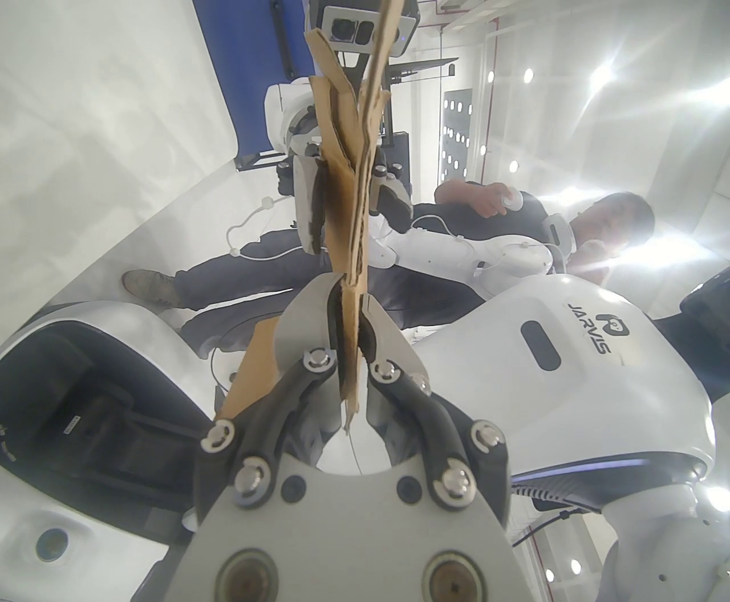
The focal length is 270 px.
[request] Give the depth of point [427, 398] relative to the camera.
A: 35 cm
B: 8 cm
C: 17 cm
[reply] B
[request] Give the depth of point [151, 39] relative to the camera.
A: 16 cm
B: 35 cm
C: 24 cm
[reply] B
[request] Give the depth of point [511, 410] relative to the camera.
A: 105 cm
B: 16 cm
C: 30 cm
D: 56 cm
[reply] C
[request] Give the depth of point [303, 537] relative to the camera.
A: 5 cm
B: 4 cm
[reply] A
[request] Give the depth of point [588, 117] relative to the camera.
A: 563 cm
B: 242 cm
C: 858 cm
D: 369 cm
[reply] D
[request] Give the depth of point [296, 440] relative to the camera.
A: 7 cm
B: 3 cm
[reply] A
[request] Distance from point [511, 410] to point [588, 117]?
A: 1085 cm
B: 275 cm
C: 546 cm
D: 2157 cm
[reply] C
